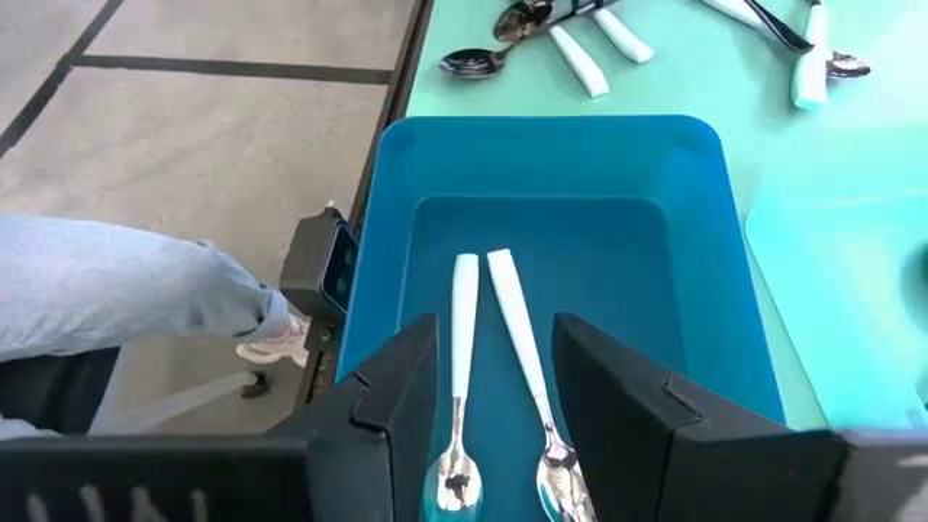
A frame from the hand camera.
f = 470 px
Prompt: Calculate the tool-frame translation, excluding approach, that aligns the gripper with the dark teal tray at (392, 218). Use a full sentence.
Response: In the end effector's frame, pointing the fingers straight at the dark teal tray at (392, 218) calls for a shift of 52 mm to the left and 20 mm down.

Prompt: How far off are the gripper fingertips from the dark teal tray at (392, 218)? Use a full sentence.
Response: The separation between the fingertips and the dark teal tray at (392, 218) measures 187 mm.

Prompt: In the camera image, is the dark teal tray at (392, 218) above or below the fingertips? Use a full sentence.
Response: In the camera image, the dark teal tray at (392, 218) is above the fingertips.

